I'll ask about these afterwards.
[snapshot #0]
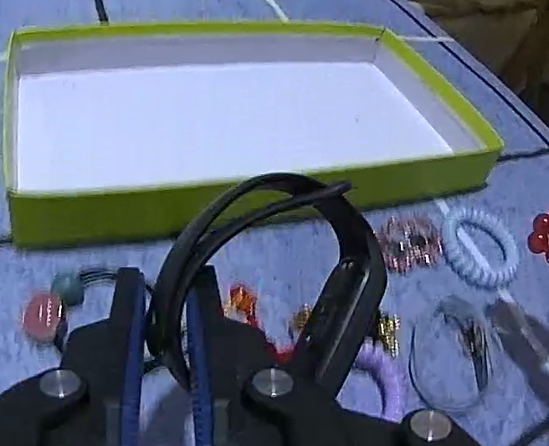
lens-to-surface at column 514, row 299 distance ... 10.1 in
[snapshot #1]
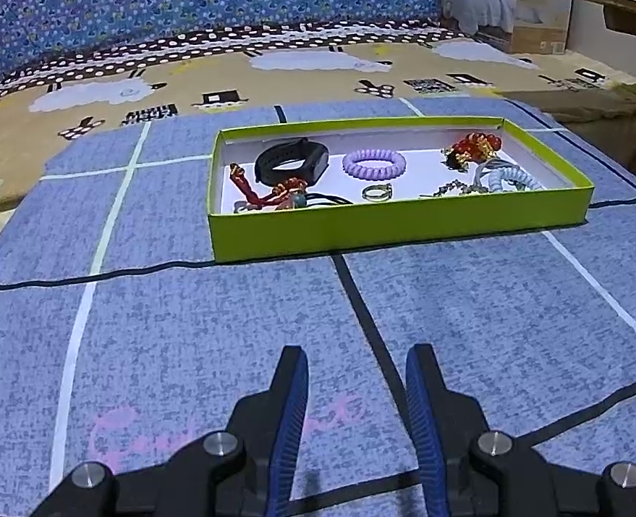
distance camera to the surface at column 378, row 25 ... 54.9 in
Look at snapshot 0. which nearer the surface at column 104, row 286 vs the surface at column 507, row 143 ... the surface at column 104, row 286
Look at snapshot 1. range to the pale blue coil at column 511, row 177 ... 13.5 in
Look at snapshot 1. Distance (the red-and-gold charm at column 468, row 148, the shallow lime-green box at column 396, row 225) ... 6.5 in
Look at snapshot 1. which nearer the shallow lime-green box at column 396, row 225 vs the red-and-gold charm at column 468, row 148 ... the shallow lime-green box
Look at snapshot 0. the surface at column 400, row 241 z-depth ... 10.4 in
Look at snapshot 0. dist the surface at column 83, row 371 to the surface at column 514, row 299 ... 9.5 in
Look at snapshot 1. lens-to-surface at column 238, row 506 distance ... 2.6 in
